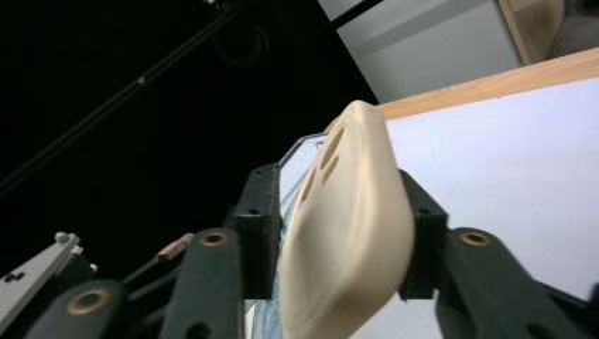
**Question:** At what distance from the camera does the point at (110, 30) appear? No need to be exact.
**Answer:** Roughly 48 inches

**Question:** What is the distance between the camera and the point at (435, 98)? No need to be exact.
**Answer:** Roughly 20 inches

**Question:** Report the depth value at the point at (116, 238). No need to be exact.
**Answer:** Roughly 48 inches

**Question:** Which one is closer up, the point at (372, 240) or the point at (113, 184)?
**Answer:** The point at (372, 240)

